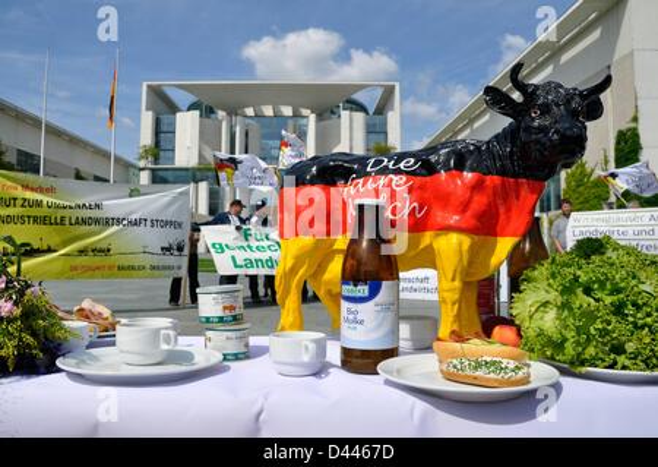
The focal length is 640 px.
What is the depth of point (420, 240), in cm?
125.9
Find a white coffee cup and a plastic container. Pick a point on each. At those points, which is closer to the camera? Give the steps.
White coffee cup: pixel (145, 341), depth ≈ 104.4 cm
Plastic container: pixel (221, 305), depth ≈ 115.7 cm
Compare the depths: 104.4 < 115.7
Closer to the camera: white coffee cup
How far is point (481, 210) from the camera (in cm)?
122.2
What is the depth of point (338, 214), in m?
1.318
